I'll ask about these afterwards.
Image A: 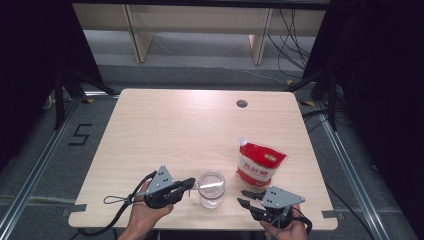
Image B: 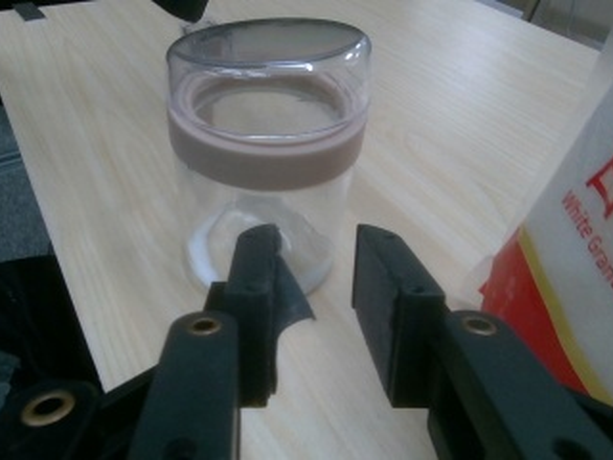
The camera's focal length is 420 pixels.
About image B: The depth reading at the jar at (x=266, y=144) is 5 in.
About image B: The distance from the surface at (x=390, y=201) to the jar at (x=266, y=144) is 6 in.
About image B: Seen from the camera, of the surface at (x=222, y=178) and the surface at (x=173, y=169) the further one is the surface at (x=173, y=169).
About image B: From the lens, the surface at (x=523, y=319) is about 6 in away.
